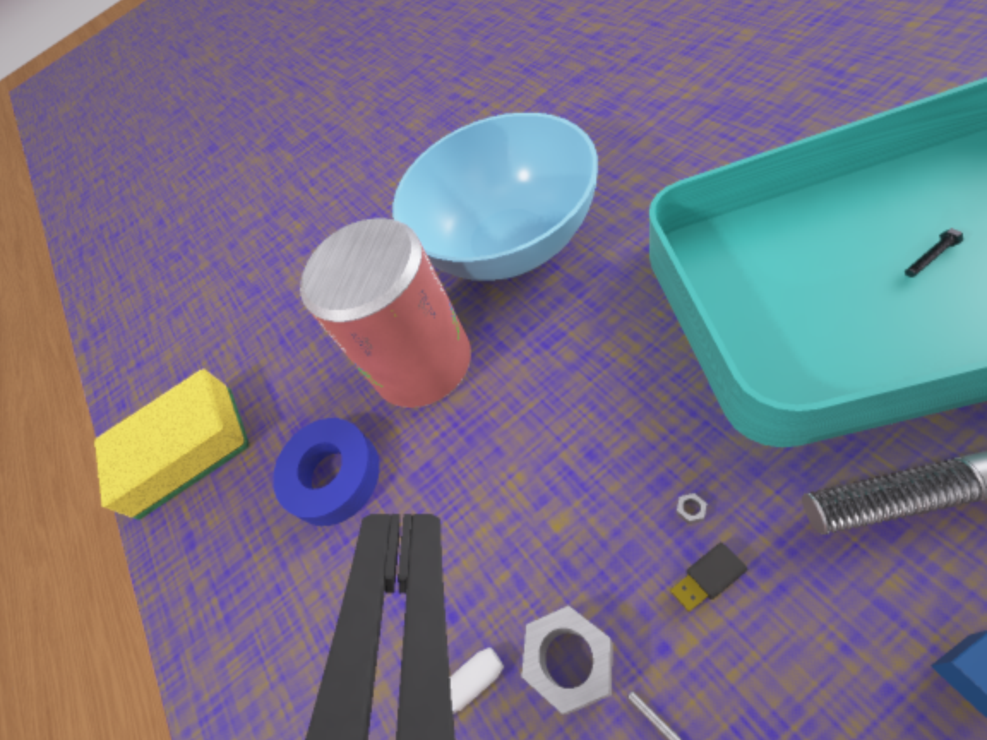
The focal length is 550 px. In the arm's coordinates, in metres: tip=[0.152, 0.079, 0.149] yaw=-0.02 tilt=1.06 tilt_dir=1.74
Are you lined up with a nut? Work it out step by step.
Nut: pixel (538, 653)
Where the gripper would land if it went straight down: (536, 626)
Error right in the image: about 0.000 m
Error up in the image: about -0.012 m
Image right, in the arm's axes = (cos(yaw), sin(yaw)) = (cos(-0.02), sin(-0.02)) = (1.000, -0.020)
Image up, in the arm's axes = (-sin(yaw), cos(yaw)) = (0.020, 1.000)
Move = error right * image right + error up * image up = 0.000 * (1.000, -0.020) + (-0.012) * (0.020, 1.000) = (0.000, -0.012) m
New position = tip + move = (0.152, 0.079) + (0.000, -0.012) = (0.152, 0.067) m
Length of the move = sqrt(0.000^2 + (-0.012)^2) = 0.012 m
Lined up (within 0.02 m)? 0.012 < 0.02, so yes
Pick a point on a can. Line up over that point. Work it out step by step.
Can: pixel (388, 310)
Where the gripper would land if it went straight down: (536, 626)
Error right in the image: about -0.052 m
Error up in the image: about 0.143 m
Image right, in the arm's axes = (cos(yaw), sin(yaw)) = (cos(-0.02), sin(-0.02)) = (1.000, -0.020)
Image up, in the arm's axes = (-sin(yaw), cos(yaw)) = (0.020, 1.000)
Move = error right * image right + error up * image up = -0.052 * (1.000, -0.020) + 0.143 * (0.020, 1.000) = (-0.049, 0.144) m
New position = tip + move = (0.152, 0.079) + (-0.049, 0.144) = (0.103, 0.223) m
Length of the move = sqrt((-0.049)^2 + 0.144^2) = 0.152 m
Already lined up (within 0.02 m)? 0.152 >= 0.02, so no
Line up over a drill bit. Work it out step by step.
Drill bit: pixel (667, 732)
Where the gripper would land if it went straight down: (536, 626)
Error right in the image: about 0.051 m
Error up in the image: about -0.042 m
Image right, in the arm's axes = (cos(yaw), sin(yaw)) = (cos(-0.02), sin(-0.02)) = (1.000, -0.020)
Image up, in the arm's axes = (-sin(yaw), cos(yaw)) = (0.020, 1.000)
Move = error right * image right + error up * image up = 0.051 * (1.000, -0.020) + (-0.042) * (0.020, 1.000) = (0.050, -0.043) m
New position = tip + move = (0.152, 0.079) + (0.050, -0.043) = (0.202, 0.036) m
Length of the move = sqrt(0.050^2 + (-0.043)^2) = 0.066 m
Already lined up (within 0.02 m)? 0.066 >= 0.02, so no
